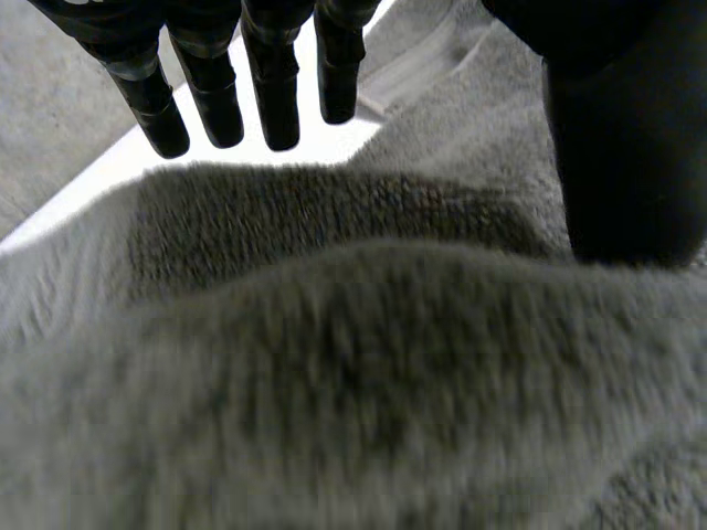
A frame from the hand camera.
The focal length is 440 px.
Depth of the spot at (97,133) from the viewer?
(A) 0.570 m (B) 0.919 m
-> (A) 0.570 m
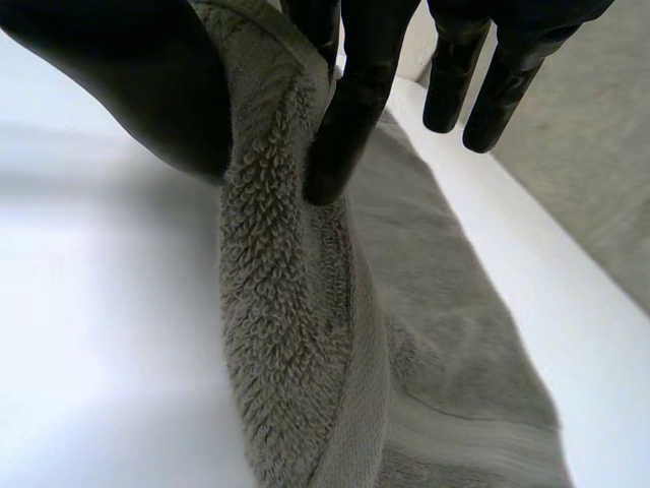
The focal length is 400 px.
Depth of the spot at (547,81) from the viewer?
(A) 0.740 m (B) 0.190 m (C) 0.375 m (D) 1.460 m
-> (A) 0.740 m
